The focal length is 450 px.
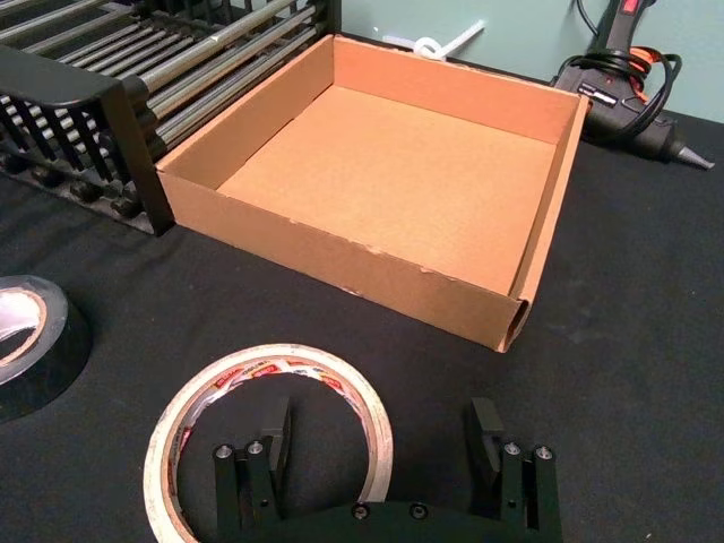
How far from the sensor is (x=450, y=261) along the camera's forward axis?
0.25m

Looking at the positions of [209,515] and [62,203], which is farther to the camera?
[62,203]

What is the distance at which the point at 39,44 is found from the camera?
34.8 centimetres

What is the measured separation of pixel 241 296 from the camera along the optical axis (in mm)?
226

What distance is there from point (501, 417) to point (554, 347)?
48mm

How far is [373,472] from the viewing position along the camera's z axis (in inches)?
6.48

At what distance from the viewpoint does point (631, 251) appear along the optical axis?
0.842 ft

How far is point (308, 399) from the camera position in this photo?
192mm

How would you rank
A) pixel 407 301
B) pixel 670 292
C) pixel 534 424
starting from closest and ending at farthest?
pixel 534 424 < pixel 407 301 < pixel 670 292

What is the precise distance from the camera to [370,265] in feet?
0.67

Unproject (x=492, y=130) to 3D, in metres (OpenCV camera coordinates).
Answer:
(0.097, -0.112, 0.336)

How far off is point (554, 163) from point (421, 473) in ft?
0.71

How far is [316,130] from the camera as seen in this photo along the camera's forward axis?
0.33 meters

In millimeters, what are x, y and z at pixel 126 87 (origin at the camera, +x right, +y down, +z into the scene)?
(-110, -88, 203)

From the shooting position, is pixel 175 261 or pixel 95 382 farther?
pixel 175 261

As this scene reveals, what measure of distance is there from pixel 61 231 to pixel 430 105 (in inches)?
10.56

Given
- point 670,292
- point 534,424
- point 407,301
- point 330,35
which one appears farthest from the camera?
point 330,35

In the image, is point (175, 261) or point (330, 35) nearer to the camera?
point (175, 261)

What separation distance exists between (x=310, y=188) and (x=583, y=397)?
0.630ft

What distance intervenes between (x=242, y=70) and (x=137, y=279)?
14.9 cm

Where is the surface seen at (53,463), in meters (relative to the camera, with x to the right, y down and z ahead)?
(-0.121, 0.072, 0.171)

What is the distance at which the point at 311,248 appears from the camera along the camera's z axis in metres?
0.22

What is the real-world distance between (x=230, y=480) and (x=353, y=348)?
8.1cm
